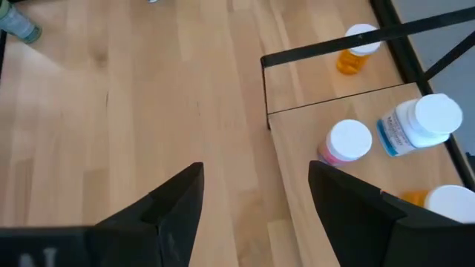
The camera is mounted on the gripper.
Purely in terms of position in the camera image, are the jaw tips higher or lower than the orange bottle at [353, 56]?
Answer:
In the camera image, the jaw tips appear lower than the orange bottle at [353, 56].
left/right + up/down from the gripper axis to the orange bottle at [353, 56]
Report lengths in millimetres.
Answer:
Go 152mm right and 38mm up.
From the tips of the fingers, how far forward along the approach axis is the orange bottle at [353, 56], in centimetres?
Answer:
Roughly 25.4cm.
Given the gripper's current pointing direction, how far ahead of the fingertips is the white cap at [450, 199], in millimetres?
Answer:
About 79mm, forward only.
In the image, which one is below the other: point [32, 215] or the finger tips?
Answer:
Point [32, 215] appears below the finger tips in the image.
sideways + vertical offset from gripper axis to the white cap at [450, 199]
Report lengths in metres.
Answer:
It's 0.176m right and 0.072m down in the gripper's frame.
